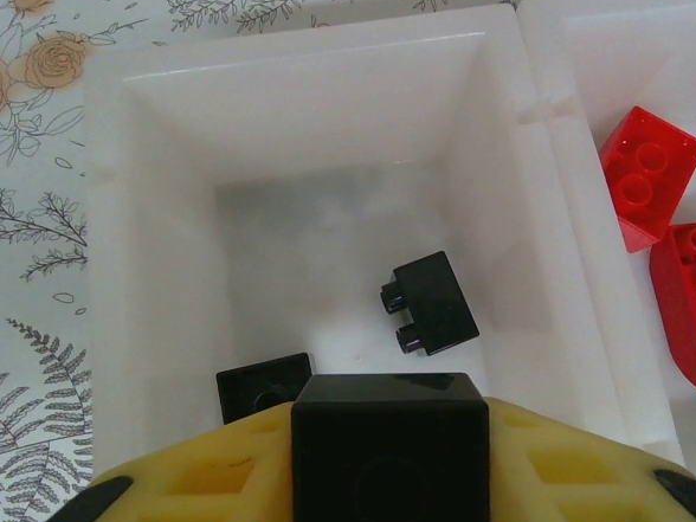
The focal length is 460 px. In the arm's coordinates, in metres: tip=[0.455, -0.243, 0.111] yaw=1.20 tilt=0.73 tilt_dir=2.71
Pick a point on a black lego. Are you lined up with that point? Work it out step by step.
Black lego: at (391, 468)
Where the gripper would land if lowered vertically: (391, 423)
Gap right in the picture ≈ -0.001 m
Gap up in the picture ≈ -0.005 m
Picture right, in the arm's axes = (cos(yaw), sin(yaw)) = (cos(1.20), sin(1.20)) = (0.362, 0.932)
Picture up, in the arm's axes = (-sin(yaw), cos(yaw)) = (-0.932, 0.362)
Move = gap right · picture right + gap up · picture up = -0.001 · (0.362, 0.932) + (-0.005) · (-0.932, 0.362) = (0.004, -0.003) m
New position = tip + move = (0.455, -0.243) + (0.004, -0.003) = (0.459, -0.246) m
Distance to move = √(0.004² + (-0.003)²) = 0.005 m
Lined up (within 0.02 m)? 0.005 < 0.02, so yes
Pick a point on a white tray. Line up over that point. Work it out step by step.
White tray: at (533, 101)
Where the gripper would land if lowered vertically: (391, 423)
Gap right in the picture ≈ 0.040 m
Gap up in the picture ≈ 0.081 m
Picture right, in the arm's axes = (cos(yaw), sin(yaw)) = (cos(1.20), sin(1.20)) = (0.362, 0.932)
Picture up, in the arm's axes = (-sin(yaw), cos(yaw)) = (-0.932, 0.362)
Move = gap right · picture right + gap up · picture up = 0.040 · (0.362, 0.932) + 0.081 · (-0.932, 0.362) = (-0.061, 0.067) m
New position = tip + move = (0.455, -0.243) + (-0.061, 0.067) = (0.394, -0.176) m
Distance to move = √((-0.061)² + 0.067²) = 0.091 m
Lined up before moving (within 0.02 m)? 0.091 ≥ 0.02, so no
